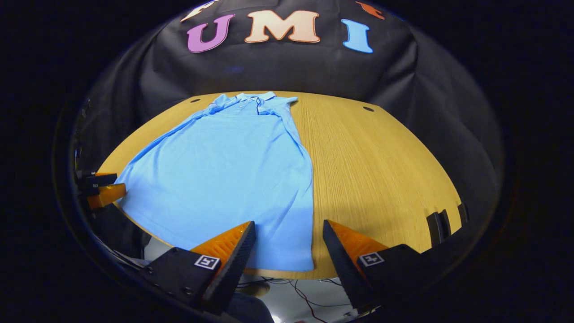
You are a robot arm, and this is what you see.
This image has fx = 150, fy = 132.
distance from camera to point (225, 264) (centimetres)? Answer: Relative to the camera, point (225, 264) sits at a depth of 7 centimetres.
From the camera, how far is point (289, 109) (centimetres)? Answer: Along the camera's viewing axis, point (289, 109) is 40 centimetres out.
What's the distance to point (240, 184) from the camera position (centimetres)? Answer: The estimated depth of point (240, 184) from the camera is 20 centimetres.
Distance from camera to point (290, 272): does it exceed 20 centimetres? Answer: no
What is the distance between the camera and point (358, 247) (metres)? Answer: Along the camera's viewing axis, point (358, 247) is 0.08 metres out.
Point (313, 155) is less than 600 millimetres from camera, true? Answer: yes
